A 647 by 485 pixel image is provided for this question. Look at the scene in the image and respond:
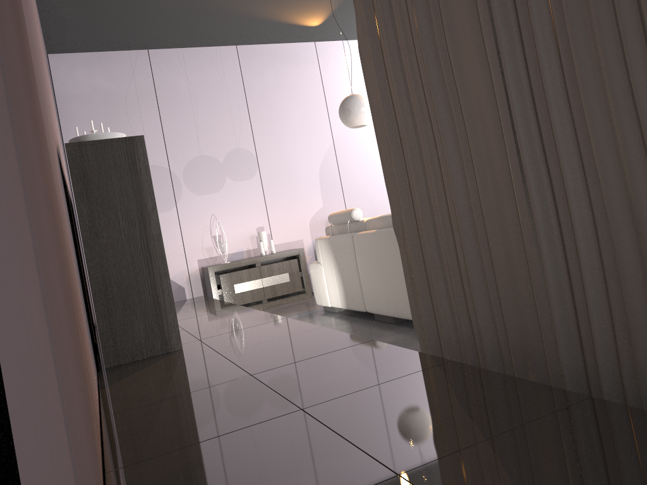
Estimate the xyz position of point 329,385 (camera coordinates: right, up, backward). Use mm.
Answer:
(18, -512, -1679)

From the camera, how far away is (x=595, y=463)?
0.94m

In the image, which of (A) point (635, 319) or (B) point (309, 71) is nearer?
(A) point (635, 319)

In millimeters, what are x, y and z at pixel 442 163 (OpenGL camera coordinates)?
(388, 168, -1824)

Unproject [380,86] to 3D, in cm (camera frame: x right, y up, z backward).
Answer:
(21, 48, -210)

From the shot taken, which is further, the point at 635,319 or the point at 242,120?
the point at 242,120

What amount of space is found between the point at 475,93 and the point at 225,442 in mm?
1175

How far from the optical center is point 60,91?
574 cm

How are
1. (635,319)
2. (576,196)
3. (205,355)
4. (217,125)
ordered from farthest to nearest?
(217,125)
(205,355)
(576,196)
(635,319)

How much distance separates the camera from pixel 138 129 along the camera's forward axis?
6.01 meters

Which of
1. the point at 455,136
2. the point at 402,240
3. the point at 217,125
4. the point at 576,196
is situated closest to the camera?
the point at 576,196

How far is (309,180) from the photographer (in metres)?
6.71

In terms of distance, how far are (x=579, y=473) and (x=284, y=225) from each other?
5.70 meters

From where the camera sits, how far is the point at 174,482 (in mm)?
1184

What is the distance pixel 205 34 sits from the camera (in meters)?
5.98

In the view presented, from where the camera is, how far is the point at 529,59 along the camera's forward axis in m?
1.45

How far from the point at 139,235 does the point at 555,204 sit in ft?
6.45

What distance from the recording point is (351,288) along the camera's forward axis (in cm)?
434

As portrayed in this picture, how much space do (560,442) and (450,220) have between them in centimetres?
91

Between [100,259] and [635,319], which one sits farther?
[100,259]

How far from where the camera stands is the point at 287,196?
6588 mm

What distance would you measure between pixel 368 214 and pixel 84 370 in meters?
5.75

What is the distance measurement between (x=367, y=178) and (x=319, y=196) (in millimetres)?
698
